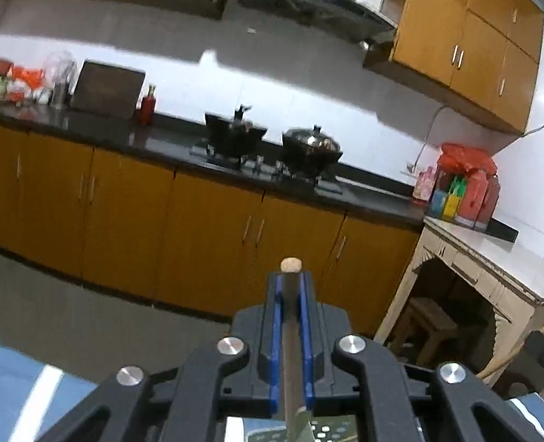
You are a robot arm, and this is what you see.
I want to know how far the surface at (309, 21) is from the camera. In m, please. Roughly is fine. 1.6 metres
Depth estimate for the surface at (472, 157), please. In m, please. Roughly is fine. 1.8 metres
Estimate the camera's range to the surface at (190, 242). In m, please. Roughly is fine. 1.4 metres
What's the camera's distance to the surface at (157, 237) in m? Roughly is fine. 1.4 metres
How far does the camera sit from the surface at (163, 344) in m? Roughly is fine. 1.3 metres
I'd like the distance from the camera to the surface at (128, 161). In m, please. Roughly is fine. 1.2 metres
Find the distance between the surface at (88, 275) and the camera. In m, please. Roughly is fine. 1.4 metres
